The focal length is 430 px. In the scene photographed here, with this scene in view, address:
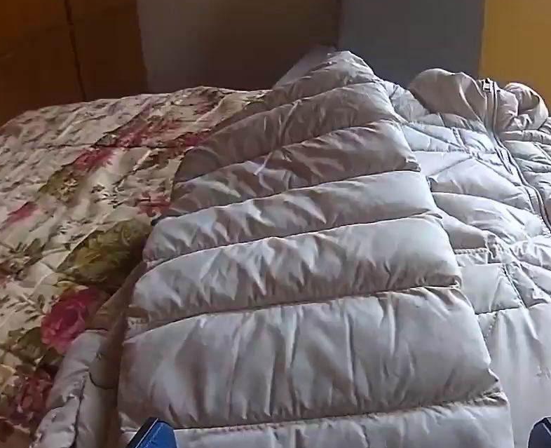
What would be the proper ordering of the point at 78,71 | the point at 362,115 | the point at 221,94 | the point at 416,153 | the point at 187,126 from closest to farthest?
the point at 362,115 → the point at 416,153 → the point at 187,126 → the point at 221,94 → the point at 78,71

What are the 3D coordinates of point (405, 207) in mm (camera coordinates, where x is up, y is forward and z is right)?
(8, 190, 58)

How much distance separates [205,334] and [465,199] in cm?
19.4

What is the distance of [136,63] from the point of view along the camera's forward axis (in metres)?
1.618

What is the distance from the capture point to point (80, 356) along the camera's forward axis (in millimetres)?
180

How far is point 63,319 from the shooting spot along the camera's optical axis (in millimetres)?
264

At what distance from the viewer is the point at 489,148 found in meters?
0.381

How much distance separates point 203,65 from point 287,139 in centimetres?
145.8

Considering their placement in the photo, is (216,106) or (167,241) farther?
(216,106)

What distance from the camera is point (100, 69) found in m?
1.420

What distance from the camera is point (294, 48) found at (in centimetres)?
143.3

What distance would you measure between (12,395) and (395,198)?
0.238 meters

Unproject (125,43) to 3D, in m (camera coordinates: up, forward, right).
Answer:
(0.717, 1.526, -0.601)

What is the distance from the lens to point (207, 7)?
145.8 cm

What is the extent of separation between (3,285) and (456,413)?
34.7 centimetres

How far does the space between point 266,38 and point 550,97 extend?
3.101 feet

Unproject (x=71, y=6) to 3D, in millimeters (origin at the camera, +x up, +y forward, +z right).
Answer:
(742, 1200, -701)

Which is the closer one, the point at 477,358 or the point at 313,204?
the point at 477,358

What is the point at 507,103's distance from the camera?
43.5cm

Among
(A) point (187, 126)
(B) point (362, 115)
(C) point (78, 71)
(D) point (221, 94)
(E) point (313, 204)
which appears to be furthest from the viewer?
(C) point (78, 71)

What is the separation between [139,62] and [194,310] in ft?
5.622

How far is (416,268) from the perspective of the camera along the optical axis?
6.03 inches
